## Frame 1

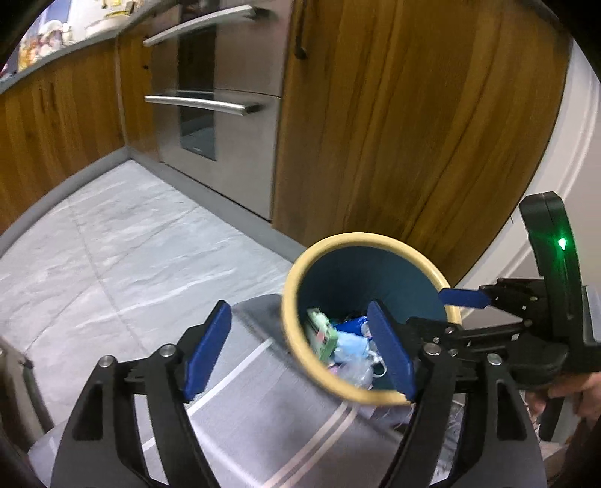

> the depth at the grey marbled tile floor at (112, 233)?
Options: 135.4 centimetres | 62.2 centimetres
62.2 centimetres
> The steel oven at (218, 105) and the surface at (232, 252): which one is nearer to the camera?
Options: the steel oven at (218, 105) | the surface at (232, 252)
the steel oven at (218, 105)
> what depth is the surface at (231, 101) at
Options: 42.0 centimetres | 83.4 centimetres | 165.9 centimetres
42.0 centimetres
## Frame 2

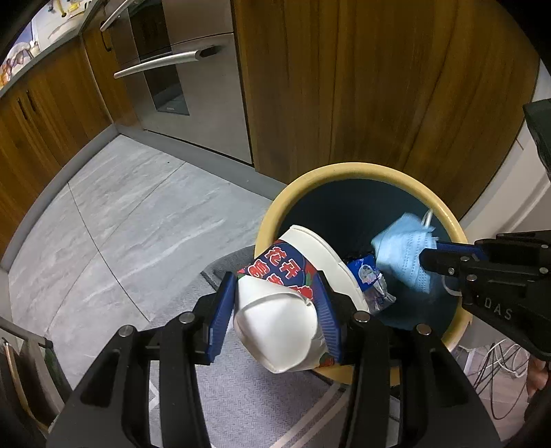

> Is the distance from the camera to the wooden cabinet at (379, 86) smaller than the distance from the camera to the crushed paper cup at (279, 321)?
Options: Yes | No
No
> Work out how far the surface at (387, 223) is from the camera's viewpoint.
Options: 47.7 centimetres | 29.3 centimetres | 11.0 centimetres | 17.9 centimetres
29.3 centimetres
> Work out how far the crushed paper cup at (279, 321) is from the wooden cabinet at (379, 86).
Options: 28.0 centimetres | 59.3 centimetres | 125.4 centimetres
28.0 centimetres
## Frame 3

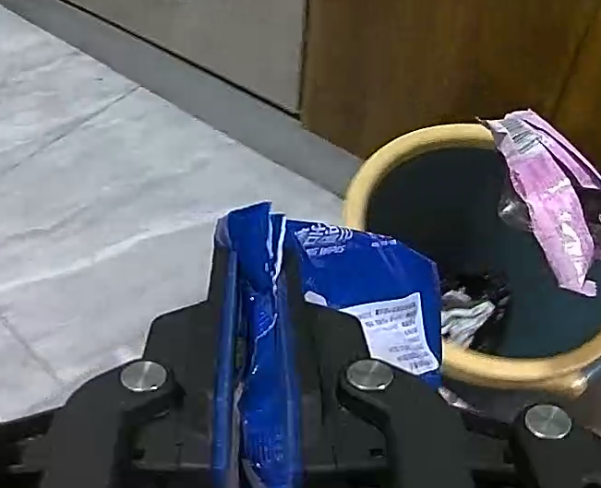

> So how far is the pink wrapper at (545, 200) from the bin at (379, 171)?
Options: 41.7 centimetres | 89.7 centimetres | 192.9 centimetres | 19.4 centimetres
19.4 centimetres
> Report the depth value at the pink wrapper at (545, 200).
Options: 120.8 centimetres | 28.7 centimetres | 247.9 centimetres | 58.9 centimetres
28.7 centimetres
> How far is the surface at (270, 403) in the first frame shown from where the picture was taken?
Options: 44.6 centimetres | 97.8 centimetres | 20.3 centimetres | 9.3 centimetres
20.3 centimetres
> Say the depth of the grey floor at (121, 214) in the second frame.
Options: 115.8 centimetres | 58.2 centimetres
58.2 centimetres
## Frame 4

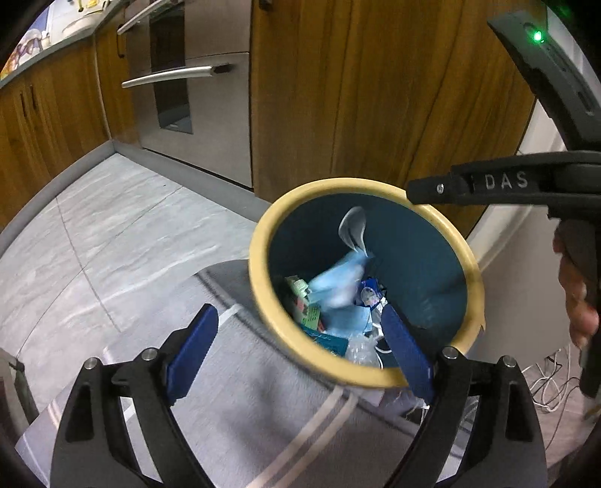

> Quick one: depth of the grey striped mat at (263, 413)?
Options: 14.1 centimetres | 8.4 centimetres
14.1 centimetres
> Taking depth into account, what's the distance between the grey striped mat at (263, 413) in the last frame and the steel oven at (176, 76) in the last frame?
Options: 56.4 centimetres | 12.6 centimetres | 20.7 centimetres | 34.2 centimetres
56.4 centimetres
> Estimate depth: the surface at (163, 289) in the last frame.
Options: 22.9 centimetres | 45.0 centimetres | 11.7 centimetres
45.0 centimetres
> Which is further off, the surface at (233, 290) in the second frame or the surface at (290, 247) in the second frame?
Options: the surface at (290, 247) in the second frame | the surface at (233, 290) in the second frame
the surface at (290, 247) in the second frame
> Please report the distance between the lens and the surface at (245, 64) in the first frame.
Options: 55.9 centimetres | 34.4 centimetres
34.4 centimetres
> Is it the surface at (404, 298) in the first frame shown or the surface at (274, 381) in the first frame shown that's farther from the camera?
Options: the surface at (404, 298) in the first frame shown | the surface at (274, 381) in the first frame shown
the surface at (404, 298) in the first frame shown
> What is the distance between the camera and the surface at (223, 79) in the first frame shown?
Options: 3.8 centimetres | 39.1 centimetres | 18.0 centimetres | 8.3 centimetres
39.1 centimetres
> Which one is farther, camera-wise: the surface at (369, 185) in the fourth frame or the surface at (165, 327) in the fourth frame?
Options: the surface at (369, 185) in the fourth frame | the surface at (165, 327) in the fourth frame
the surface at (369, 185) in the fourth frame
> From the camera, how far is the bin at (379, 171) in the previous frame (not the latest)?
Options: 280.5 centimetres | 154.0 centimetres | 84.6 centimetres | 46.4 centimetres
46.4 centimetres
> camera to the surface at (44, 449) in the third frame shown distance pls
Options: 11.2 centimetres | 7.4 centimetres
7.4 centimetres
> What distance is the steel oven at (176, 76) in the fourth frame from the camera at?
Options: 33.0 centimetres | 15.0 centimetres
33.0 centimetres
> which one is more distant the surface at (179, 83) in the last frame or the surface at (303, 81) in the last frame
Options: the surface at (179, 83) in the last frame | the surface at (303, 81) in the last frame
the surface at (179, 83) in the last frame
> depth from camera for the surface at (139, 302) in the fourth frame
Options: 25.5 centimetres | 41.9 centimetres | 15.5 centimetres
41.9 centimetres
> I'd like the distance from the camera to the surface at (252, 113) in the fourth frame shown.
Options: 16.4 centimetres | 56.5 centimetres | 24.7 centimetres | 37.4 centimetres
37.4 centimetres
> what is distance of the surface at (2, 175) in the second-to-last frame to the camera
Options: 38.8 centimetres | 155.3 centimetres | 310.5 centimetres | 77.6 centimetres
77.6 centimetres
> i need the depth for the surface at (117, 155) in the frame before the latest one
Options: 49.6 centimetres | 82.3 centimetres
82.3 centimetres
